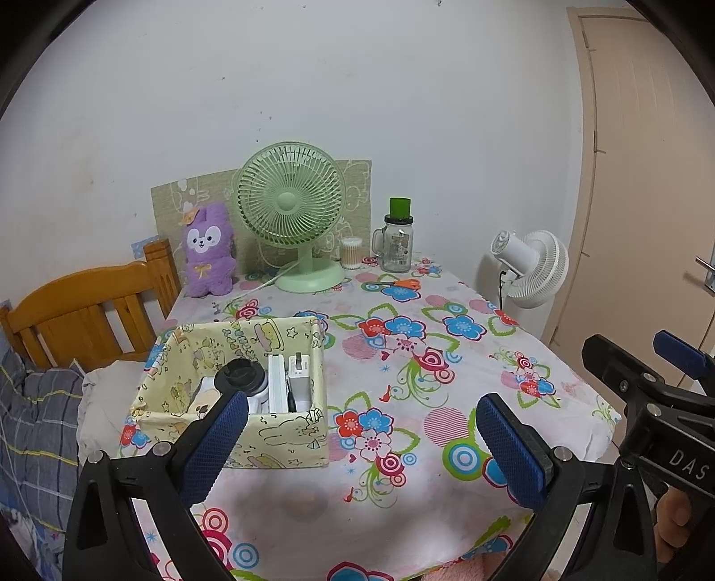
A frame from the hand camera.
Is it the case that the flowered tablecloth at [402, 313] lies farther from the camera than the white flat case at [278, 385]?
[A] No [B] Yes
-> [B] Yes
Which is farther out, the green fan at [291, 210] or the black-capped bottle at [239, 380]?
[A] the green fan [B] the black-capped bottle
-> [A] the green fan
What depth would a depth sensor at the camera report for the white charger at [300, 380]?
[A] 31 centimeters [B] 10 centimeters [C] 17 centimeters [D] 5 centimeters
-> [A] 31 centimeters
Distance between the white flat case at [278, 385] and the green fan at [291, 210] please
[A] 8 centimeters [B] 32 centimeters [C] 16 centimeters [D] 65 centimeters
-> [B] 32 centimeters
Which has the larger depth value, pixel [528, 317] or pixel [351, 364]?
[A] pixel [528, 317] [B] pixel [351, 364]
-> [A] pixel [528, 317]
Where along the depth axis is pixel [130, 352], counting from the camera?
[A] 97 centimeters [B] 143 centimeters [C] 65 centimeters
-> [C] 65 centimeters
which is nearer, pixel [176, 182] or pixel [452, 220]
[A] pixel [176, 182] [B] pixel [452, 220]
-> [A] pixel [176, 182]
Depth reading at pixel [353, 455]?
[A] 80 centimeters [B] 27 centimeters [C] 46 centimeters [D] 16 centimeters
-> [B] 27 centimeters
